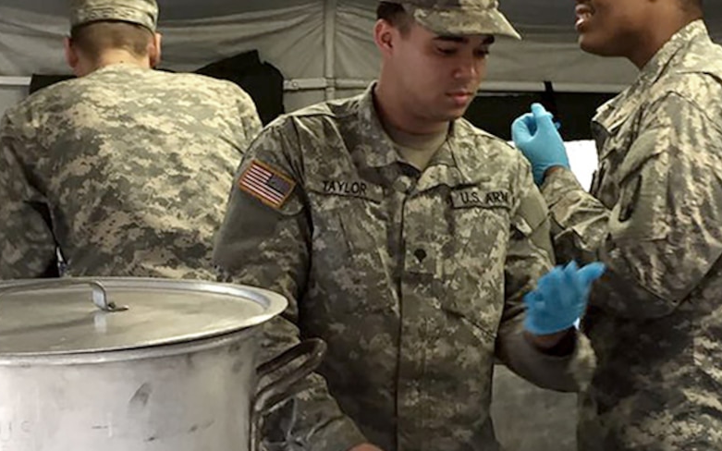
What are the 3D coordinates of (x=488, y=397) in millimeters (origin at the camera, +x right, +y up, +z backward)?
(224, -306, -2058)

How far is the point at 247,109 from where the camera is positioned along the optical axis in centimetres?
295

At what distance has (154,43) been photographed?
9.84ft

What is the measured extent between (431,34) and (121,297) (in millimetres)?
1008

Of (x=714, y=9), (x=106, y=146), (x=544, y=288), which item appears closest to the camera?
(x=544, y=288)

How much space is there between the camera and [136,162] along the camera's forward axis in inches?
104

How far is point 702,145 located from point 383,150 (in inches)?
22.0

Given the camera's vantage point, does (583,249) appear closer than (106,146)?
Yes

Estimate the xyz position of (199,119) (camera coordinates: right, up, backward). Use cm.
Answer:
(-39, 25, -276)

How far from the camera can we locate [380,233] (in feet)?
6.60

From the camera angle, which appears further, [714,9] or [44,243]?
[714,9]

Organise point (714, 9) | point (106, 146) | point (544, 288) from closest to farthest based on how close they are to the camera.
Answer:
point (544, 288), point (106, 146), point (714, 9)

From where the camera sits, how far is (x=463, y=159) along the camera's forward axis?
6.87ft

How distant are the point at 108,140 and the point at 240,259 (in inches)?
32.7

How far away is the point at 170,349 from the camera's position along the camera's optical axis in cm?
88

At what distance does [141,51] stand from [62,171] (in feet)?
1.39

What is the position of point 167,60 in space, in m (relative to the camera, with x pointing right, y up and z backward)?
(-0.78, 0.67, -4.70)

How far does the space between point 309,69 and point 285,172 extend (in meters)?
2.73

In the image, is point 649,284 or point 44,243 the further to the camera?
point 44,243

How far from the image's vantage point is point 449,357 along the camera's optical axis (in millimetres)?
2003

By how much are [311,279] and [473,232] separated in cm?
30

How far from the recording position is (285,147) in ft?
6.66

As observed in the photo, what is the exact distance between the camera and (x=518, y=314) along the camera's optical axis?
2080 millimetres
